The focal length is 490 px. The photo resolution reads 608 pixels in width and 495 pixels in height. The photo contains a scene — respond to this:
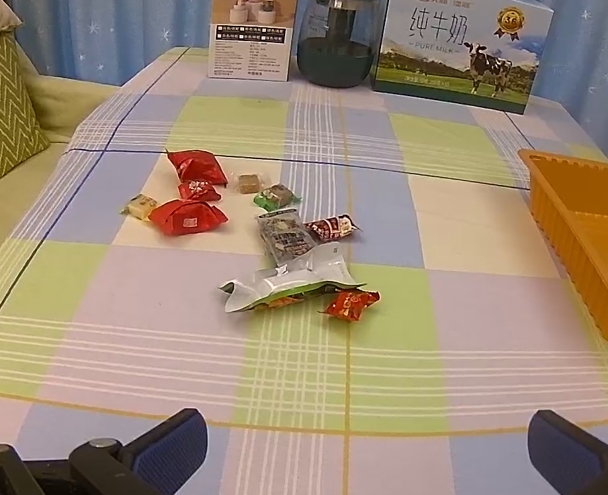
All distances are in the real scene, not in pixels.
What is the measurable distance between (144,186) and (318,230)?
205mm

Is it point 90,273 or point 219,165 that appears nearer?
point 90,273

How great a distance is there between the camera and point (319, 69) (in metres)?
0.764

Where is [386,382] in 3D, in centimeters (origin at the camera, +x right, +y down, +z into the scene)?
(5.9, 9.7, 34.6)

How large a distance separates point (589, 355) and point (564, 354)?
1.10 inches

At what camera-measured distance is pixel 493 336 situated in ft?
1.271

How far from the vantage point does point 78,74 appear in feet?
4.329

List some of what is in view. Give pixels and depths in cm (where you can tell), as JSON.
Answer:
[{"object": "dark glass jar", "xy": [339, 37]}, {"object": "silver-green pouch", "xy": [289, 287], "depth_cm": 38.2}, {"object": "blue milk carton", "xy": [461, 50], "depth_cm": 73.9}, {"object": "small red candy", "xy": [352, 303], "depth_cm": 38.0}, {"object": "white product box", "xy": [254, 30], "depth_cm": 73.5}, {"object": "dark printed packet", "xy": [286, 236], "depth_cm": 43.7}]

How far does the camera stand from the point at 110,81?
4.355 ft

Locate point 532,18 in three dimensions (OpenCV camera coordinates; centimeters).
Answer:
(35.9, -38.8, 69.2)

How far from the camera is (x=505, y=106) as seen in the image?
789 millimetres

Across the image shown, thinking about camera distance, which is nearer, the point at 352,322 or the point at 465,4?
the point at 352,322

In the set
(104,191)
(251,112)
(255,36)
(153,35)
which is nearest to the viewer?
(104,191)

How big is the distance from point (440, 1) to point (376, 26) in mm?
111

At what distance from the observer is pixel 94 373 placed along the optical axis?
13.09 inches

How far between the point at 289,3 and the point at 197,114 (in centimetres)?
23.3

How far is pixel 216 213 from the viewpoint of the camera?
471 mm

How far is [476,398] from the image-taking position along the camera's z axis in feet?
1.105
